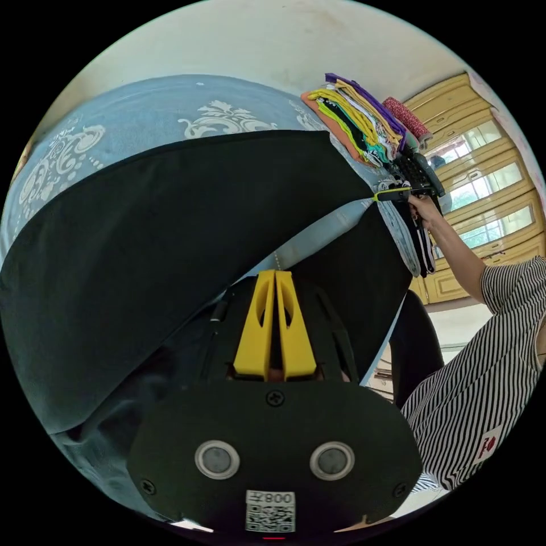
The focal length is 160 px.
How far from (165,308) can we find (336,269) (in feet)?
0.87

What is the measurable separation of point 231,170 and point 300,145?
9.67 inches

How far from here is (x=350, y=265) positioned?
0.30 m

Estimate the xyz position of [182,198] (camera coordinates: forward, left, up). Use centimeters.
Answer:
(17.2, 12.0, 10.1)

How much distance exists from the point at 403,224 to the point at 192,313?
729mm

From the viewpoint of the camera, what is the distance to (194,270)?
165 mm

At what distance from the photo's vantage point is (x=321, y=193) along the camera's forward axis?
1.032 feet

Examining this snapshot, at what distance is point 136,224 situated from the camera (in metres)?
0.14

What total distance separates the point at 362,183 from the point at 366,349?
0.52 metres

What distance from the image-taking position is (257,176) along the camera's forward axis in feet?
0.78

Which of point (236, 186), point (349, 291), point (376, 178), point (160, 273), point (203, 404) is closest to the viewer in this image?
point (203, 404)

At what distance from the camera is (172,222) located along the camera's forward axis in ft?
0.53

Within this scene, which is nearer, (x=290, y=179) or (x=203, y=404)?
(x=203, y=404)

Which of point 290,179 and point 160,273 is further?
point 290,179

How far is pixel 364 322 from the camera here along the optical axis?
289 millimetres

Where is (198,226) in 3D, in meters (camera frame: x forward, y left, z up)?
(0.176, 0.094, 0.063)

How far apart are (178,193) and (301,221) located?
0.648 ft

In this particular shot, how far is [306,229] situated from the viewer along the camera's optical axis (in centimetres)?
26.9

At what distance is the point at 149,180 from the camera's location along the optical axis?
0.494ft

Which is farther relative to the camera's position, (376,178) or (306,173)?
(376,178)

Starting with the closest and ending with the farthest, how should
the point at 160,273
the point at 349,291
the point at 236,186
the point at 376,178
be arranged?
1. the point at 160,273
2. the point at 236,186
3. the point at 349,291
4. the point at 376,178

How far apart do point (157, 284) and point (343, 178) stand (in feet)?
1.64

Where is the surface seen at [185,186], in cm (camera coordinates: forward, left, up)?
(17.6, 12.1, 12.2)
